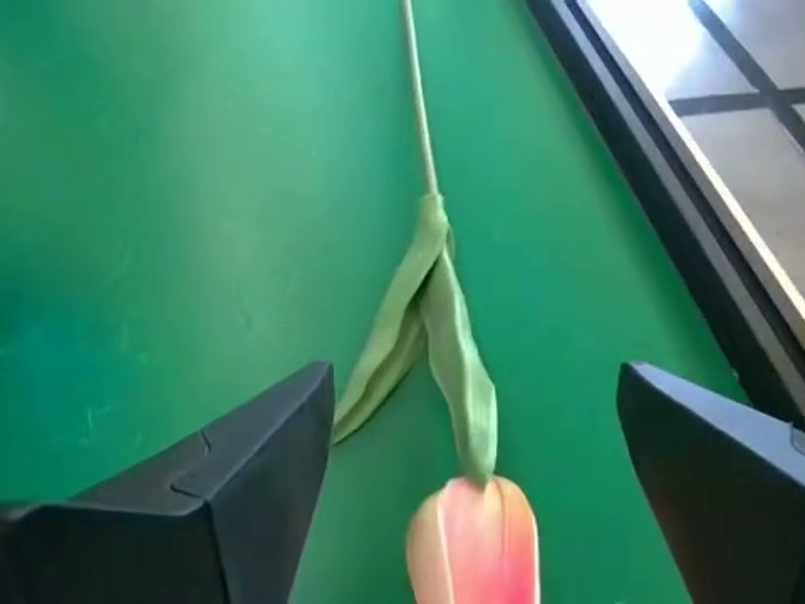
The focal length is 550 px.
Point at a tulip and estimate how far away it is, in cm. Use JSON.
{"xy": [472, 536], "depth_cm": 12.8}
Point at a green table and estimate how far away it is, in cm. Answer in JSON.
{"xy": [156, 218], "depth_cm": 21.8}
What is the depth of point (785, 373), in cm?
16.5
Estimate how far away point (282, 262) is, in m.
0.21
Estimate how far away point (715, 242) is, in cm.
19.2
